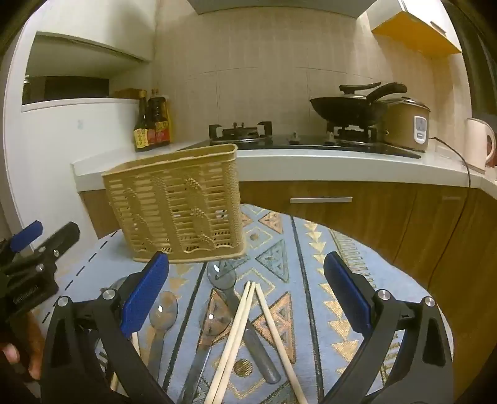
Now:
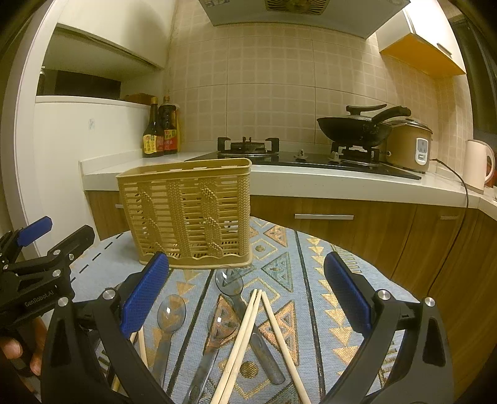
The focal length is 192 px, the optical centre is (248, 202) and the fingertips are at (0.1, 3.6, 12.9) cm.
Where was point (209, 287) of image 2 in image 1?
[202, 281]
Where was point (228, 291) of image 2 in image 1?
[220, 284]
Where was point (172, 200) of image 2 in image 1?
[158, 194]
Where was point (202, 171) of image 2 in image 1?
[186, 161]
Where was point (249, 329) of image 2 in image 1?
[243, 325]
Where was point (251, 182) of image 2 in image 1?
[238, 168]
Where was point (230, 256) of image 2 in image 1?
[222, 247]
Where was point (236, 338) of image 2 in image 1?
[229, 334]
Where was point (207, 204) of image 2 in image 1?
[193, 195]
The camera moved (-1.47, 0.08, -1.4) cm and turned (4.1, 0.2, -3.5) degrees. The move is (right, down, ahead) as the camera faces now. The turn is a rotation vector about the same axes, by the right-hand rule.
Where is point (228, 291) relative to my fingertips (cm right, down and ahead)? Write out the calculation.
In image 1: (220, 284)
Lens distortion: small
With the camera's turn undone = (220, 284) rotated by (-4.1, -0.2, 3.5) degrees = (213, 299)
Disparity in x = 213 − 228 = -15 px
Pixels from centre = 213 − 248 = -35 px
Depth = (focal length × move right − pixels from centre × move ahead) / disparity = (192 × (-1.47) − (-35) × (-1.4)) / (-15) = (-282.24 − 49) / (-15) = -331.24 / (-15) = 22.1 cm
Right of the camera ≈ -2.5 cm
Down from the camera ≈ 11.1 cm
From the fingertips = (right, down, depth) − fingertips = (-2.5, 11.1, 22.1) − (0.1, 3.6, 12.9) = (-2.6, 7.5, 9.2) cm
Between the fingers? no
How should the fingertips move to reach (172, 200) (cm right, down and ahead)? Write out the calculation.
In image 1: (158, 194)
Lens distortion: too large to triangulate
Estimated depth ≈ 22.3 cm
Right of the camera ≈ -9.2 cm
Down from the camera ≈ -0.2 cm
From the fingertips = (right, down, depth) − fingertips = (-9.2, -0.2, 22.3) − (0.1, 3.6, 12.9) = (-9.3, -3.8, 9.4) cm
Between the fingers? no
